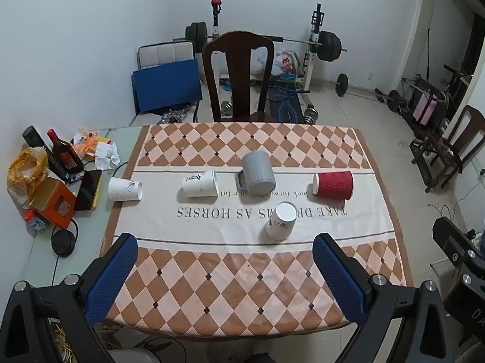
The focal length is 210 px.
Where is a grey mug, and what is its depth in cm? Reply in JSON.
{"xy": [257, 175], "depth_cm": 53.8}
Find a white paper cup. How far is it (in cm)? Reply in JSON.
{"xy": [200, 185], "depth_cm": 54.8}
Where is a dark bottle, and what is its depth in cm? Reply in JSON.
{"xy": [63, 150], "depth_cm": 57.1}
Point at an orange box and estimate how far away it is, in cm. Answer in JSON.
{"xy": [53, 200], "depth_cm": 46.4}
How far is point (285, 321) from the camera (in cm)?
37.4
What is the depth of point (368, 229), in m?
0.498
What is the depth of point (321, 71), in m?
2.193
